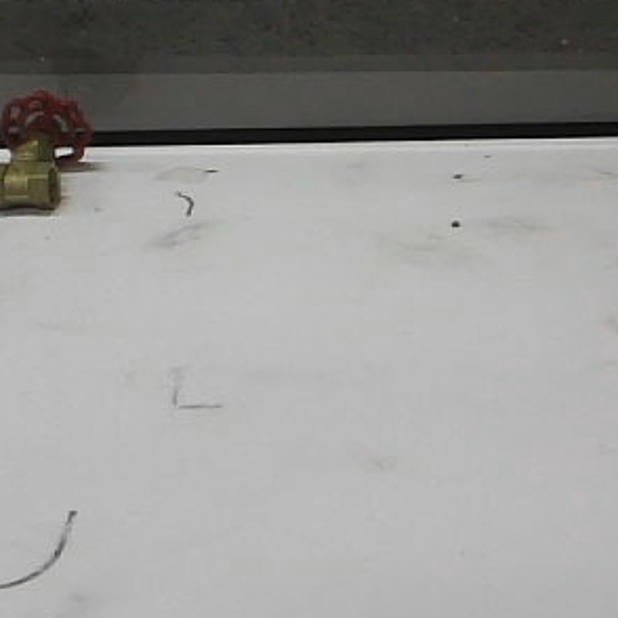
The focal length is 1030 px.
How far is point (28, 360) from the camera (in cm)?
43.7
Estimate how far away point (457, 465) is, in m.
0.370
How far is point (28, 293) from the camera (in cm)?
49.0
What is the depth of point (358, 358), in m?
0.435
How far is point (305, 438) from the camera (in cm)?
38.5
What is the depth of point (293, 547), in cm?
33.3
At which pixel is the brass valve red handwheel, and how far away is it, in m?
(47, 131), 0.600 m
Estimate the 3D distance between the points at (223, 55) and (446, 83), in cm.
14.0
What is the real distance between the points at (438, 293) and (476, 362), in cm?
6.2
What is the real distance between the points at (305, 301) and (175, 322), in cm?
6.0
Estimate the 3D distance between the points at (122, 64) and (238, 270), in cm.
19.6
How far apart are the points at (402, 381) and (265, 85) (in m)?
0.293
